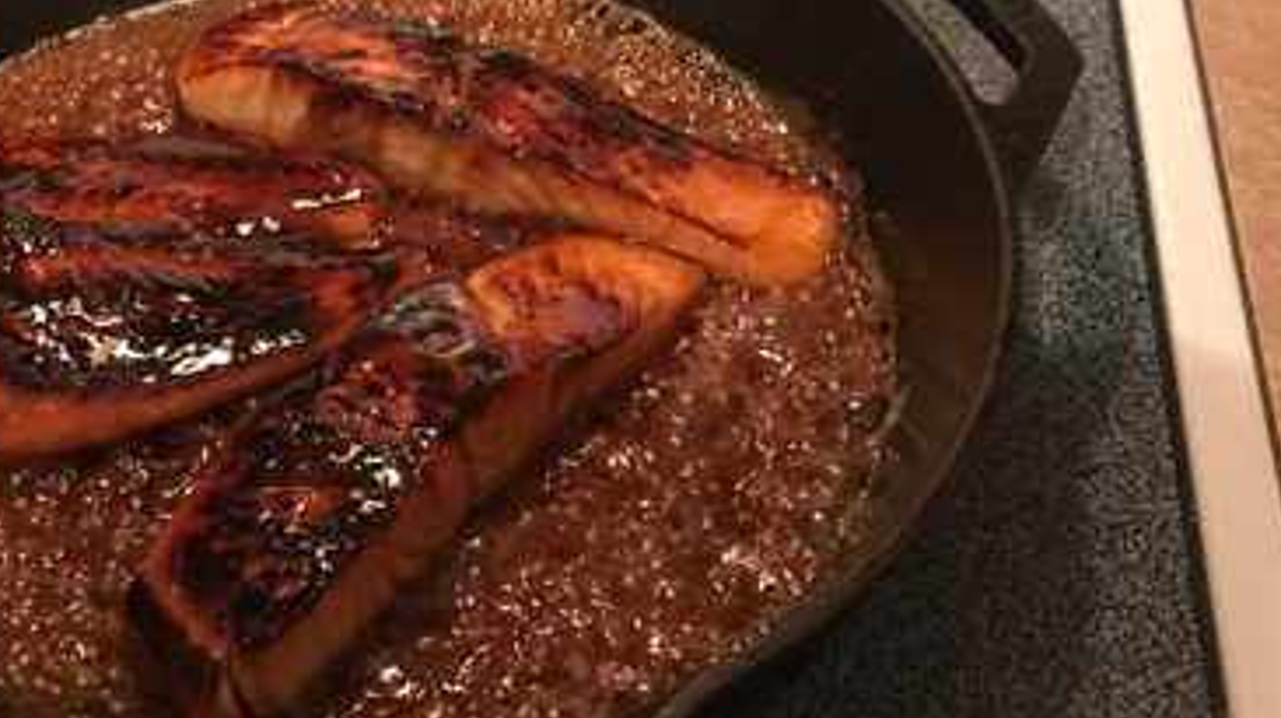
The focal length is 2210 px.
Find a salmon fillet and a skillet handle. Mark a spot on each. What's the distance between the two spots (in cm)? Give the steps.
Salmon fillet: pixel (498, 138), depth ≈ 54.1 cm
Skillet handle: pixel (971, 1), depth ≈ 52.1 cm
Difference across the image ≈ 11.5 cm
Depth difference = 54.1 - 52.1 = 2.0 cm
Straight-line distance = √(difference across the image² + depth difference²) = √(11.5² + 2.0²) = 11.7 cm
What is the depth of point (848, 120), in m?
0.56
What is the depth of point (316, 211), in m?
0.54
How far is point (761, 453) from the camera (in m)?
0.50
